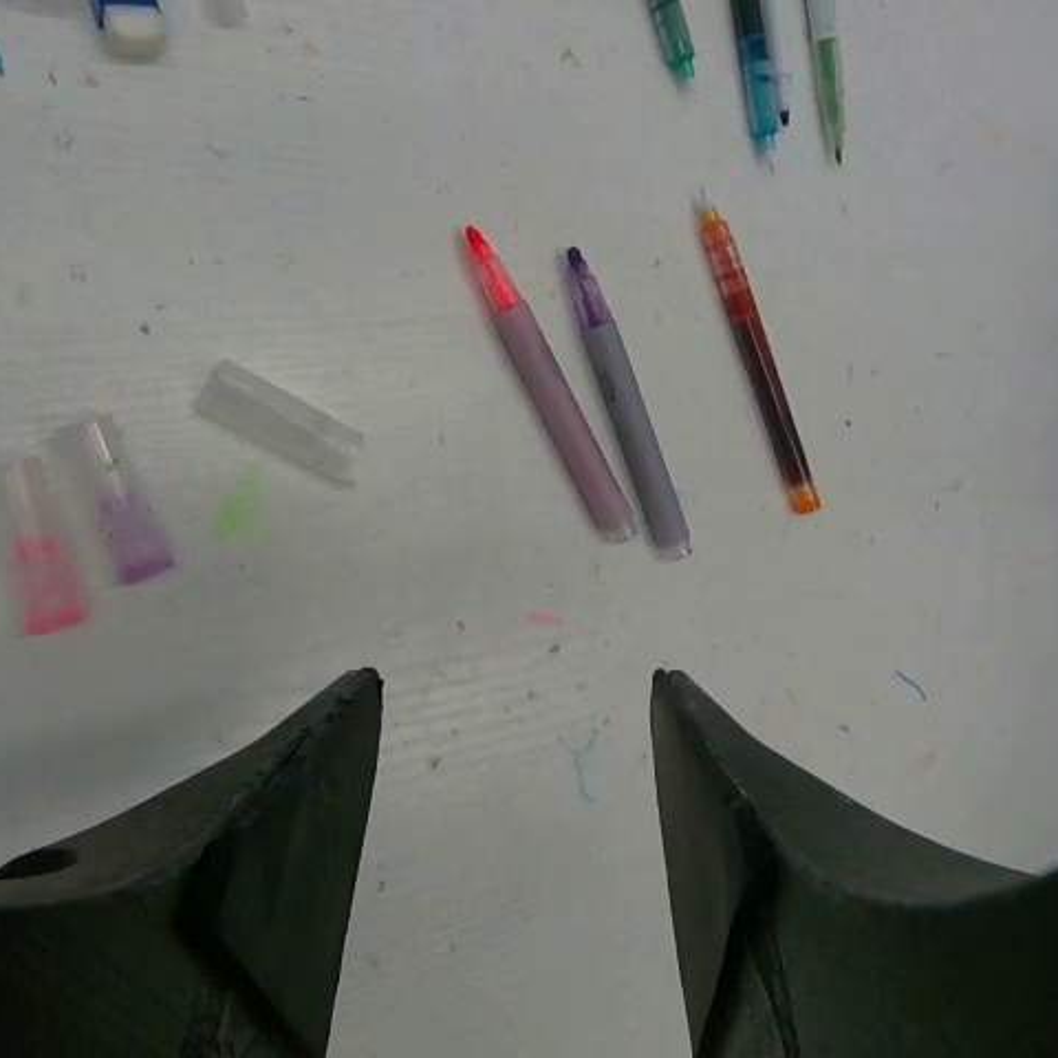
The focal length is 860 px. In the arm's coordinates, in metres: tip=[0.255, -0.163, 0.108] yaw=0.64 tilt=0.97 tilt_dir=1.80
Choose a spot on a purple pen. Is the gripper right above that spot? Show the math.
Purple pen: pixel (135, 538)
Spot straight below the gripper: (345, 630)
Gap right in the image: about -0.052 m
Gap up in the image: about 0.024 m
Image right, in the arm's axes = (cos(yaw), sin(yaw)) = (cos(0.64), sin(0.64)) = (0.802, 0.597)
Image up, in the arm's axes = (-sin(yaw), cos(yaw)) = (-0.597, 0.802)
Move = gap right * image right + gap up * image up = -0.052 * (0.802, 0.597) + 0.024 * (-0.597, 0.802) = (-0.056, -0.012) m
Goal = tip + move = (0.255, -0.163) + (-0.056, -0.012) = (0.199, -0.175) m
Length of the move = sqrt((-0.056)^2 + (-0.012)^2) = 0.057 m
Lined up (within 0.02 m)? 0.057 >= 0.02, so no
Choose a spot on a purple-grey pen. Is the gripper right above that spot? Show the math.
Purple-grey pen: pixel (668, 530)
Spot straight below the gripper: (345, 630)
Gap right in the image: about 0.105 m
Gap up in the image: about 0.029 m
Image right, in the arm's axes = (cos(yaw), sin(yaw)) = (cos(0.64), sin(0.64)) = (0.802, 0.597)
Image up, in the arm's axes = (-sin(yaw), cos(yaw)) = (-0.597, 0.802)
Move = gap right * image right + gap up * image up = 0.105 * (0.802, 0.597) + 0.029 * (-0.597, 0.802) = (0.067, 0.086) m
Goal = tip + move = (0.255, -0.163) + (0.067, 0.086) = (0.322, -0.077) m
Length of the move = sqrt(0.067^2 + 0.086^2) = 0.109 m
Lined up (within 0.02 m)? 0.109 >= 0.02, so no
